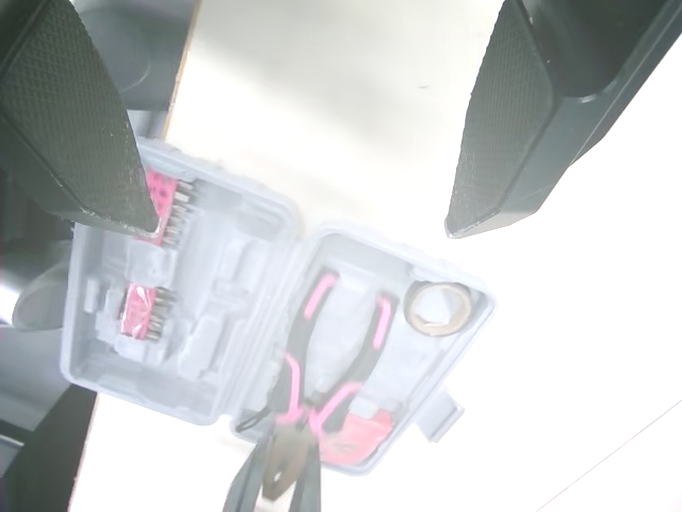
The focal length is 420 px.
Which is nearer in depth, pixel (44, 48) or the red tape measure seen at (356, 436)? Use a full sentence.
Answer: Between pixel (44, 48) and the red tape measure seen at (356, 436), the one closer to the camera is pixel (44, 48).
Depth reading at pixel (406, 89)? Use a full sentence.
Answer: The z-distance from the camera to pixel (406, 89) is 20.9 centimetres.
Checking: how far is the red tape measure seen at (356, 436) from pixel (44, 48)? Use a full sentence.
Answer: The red tape measure seen at (356, 436) and pixel (44, 48) sit about 31.1 centimetres from each other.
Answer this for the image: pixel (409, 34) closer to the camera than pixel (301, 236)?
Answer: yes
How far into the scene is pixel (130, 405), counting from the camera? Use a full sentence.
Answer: By my estimate, pixel (130, 405) is 34.6 centimetres from the camera.
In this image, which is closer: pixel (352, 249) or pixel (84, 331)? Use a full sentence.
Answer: Comparing how far pixel (352, 249) and pixel (84, 331) are from the camera, the nearer is pixel (352, 249).
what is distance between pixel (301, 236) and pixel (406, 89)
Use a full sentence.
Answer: From pixel (301, 236) to pixel (406, 89) it is 10.2 centimetres.
